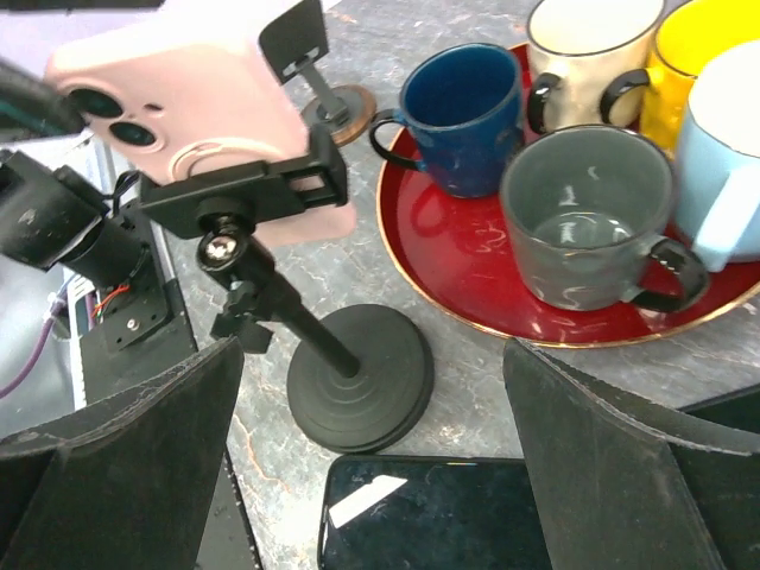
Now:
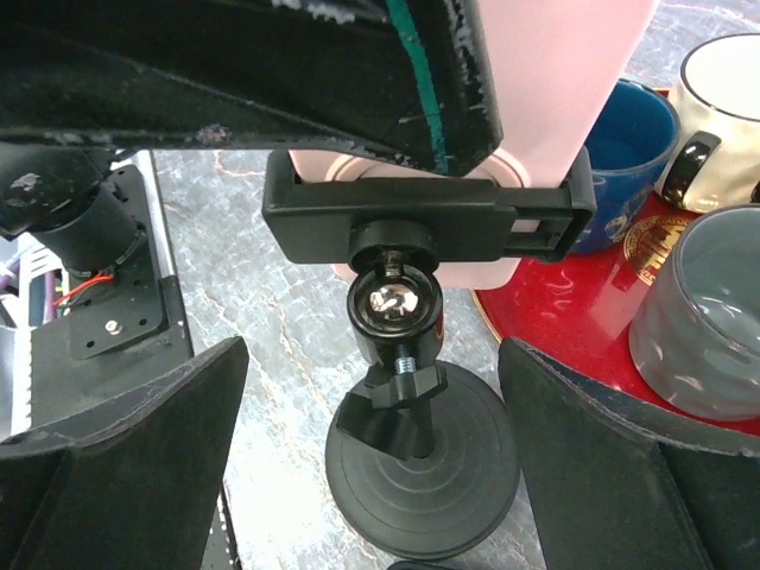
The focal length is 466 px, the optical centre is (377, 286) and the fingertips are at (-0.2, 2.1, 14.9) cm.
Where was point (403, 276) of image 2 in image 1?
[228, 231]
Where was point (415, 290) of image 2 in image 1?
[233, 239]
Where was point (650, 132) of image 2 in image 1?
[500, 82]
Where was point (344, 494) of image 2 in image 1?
[301, 416]
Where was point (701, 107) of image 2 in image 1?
[542, 53]
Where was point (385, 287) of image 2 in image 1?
[215, 240]
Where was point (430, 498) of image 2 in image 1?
[360, 404]
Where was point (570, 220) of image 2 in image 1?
[322, 174]
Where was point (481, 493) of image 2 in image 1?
[398, 392]
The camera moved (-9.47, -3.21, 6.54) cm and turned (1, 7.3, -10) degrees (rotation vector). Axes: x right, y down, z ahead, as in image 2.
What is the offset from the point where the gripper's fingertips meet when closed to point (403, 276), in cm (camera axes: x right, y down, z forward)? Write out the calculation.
Match in image 1: (228, 231)
Lens distortion: small
With the camera's turn undone = (228, 231) rotated by (-1, -7.3, 10) degrees = (172, 205)
Disparity in x = 172 - 403 = -231 px
Pixels from centre = 172 - 377 = -205 px
Depth = (focal length * move right - pixels from centre * move ahead) / disparity = (466 * (-9.47) - (-205) * 6.54) / (-231) = (-4413.02 - (-1340.7)) / (-231) = -3072.32 / (-231) = 13.3 cm
Right of the camera = (x - centre x) * depth / focal length = (403 - 377) * 13.3 / 466 = 0.7 cm
Down from the camera = (y - centre y) * depth / focal length = (276 - 286) * 13.3 / 466 = -0.3 cm
From the fingertips = (right, down, depth) - fingertips = (0.7, -0.3, 13.3) - (-0.2, 2.1, 14.9) = (0.9, -2.4, -1.6) cm
Is that point where the fingertips would close? no
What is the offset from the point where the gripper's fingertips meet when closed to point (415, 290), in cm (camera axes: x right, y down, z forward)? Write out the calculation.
Match in image 1: (233, 239)
Lens distortion: small
With the camera's turn undone = (233, 239) rotated by (-1, -7.3, 10) degrees = (176, 214)
Disparity in x = 176 - 415 = -239 px
Pixels from centre = 176 - 377 = -201 px
Depth = (focal length * move right - pixels from centre * move ahead) / disparity = (466 * (-9.47) - (-201) * 6.54) / (-239) = (-4413.02 - (-1314.54)) / (-239) = -3098.48 / (-239) = 13.0 cm
Right of the camera = (x - centre x) * depth / focal length = (415 - 377) * 13.0 / 466 = 1.1 cm
Down from the camera = (y - centre y) * depth / focal length = (290 - 286) * 13.0 / 466 = 0.1 cm
From the fingertips = (right, down, depth) - fingertips = (1.1, 0.1, 13.0) - (-0.2, 2.1, 14.9) = (1.3, -2.0, -1.9) cm
Is that point where the fingertips would close? no
